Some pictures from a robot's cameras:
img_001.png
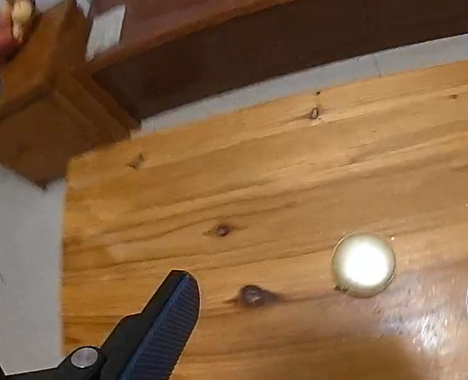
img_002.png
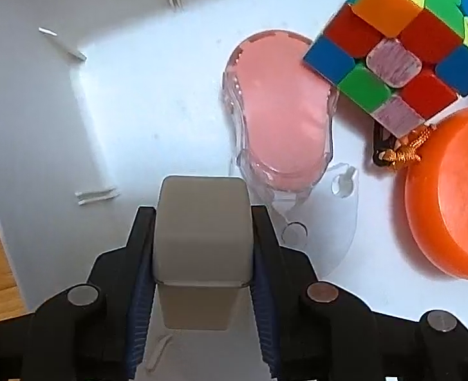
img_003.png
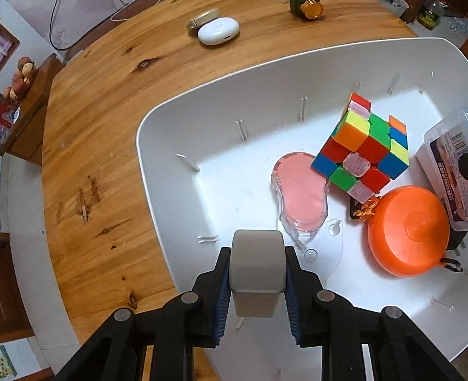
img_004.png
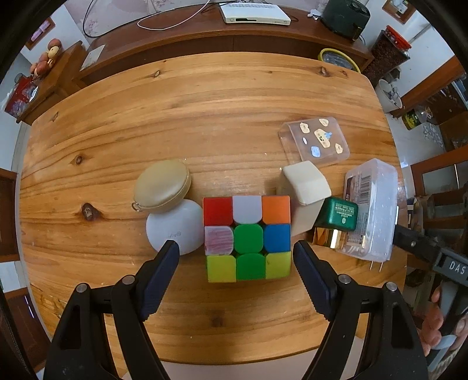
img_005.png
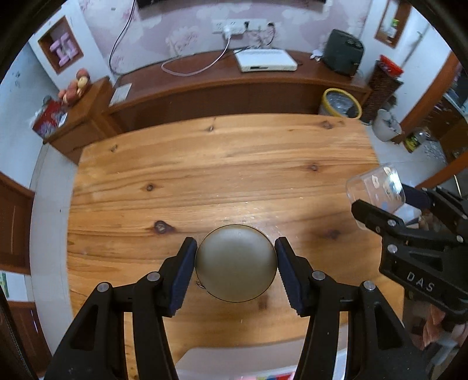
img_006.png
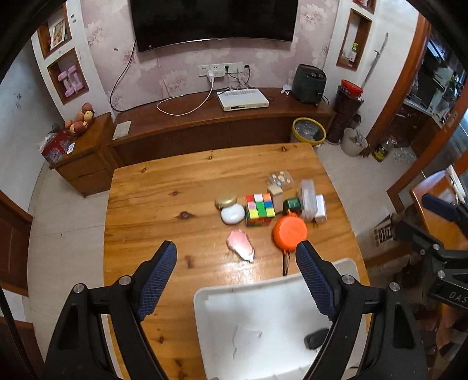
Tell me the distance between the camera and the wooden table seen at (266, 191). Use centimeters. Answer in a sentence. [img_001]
The picture puts the wooden table seen at (266, 191) at a depth of 36.0 centimeters.
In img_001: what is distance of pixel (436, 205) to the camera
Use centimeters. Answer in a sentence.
Pixel (436, 205) lies at roughly 29.8 centimeters from the camera.
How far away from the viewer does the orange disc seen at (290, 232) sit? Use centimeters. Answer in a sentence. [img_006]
The camera sees the orange disc seen at (290, 232) at a depth of 35.2 centimeters.
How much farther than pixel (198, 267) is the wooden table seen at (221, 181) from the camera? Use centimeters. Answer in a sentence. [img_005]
The difference in camera distance, the wooden table seen at (221, 181) minus pixel (198, 267), is 16.5 centimeters.
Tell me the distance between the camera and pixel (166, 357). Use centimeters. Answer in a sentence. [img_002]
The distance between the lens and pixel (166, 357) is 16.6 centimeters.
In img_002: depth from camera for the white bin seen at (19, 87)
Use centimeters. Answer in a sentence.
The camera sees the white bin seen at (19, 87) at a depth of 11.5 centimeters.
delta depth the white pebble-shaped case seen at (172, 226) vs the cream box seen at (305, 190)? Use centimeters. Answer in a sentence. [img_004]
The additional distance from the camera to the white pebble-shaped case seen at (172, 226), beyond the cream box seen at (305, 190), is 2.6 centimeters.
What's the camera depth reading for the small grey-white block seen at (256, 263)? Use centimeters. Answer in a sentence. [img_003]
The small grey-white block seen at (256, 263) has a depth from the camera of 9.4 centimeters.
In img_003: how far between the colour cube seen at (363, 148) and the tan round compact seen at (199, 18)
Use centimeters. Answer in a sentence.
The tan round compact seen at (199, 18) lies at a distance from the colour cube seen at (363, 148) of about 25.4 centimeters.
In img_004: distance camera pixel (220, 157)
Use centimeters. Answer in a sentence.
Along the camera's viewing axis, pixel (220, 157) is 16.4 centimeters out.
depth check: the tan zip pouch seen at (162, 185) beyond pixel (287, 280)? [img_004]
Nope.
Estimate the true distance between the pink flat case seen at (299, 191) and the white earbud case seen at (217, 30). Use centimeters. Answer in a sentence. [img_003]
The distance separating the pink flat case seen at (299, 191) and the white earbud case seen at (217, 30) is roughly 21.9 centimeters.
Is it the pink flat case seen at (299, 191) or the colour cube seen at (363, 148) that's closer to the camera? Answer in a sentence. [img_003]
The nearer to the camera, of the pink flat case seen at (299, 191) and the colour cube seen at (363, 148), is the colour cube.
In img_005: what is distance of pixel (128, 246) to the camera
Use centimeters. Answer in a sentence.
Pixel (128, 246) lies at roughly 23.2 centimeters from the camera.
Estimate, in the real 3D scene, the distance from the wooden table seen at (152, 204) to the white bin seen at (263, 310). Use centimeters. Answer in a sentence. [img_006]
A straight line from the wooden table seen at (152, 204) to the white bin seen at (263, 310) would be 35.4 centimeters long.
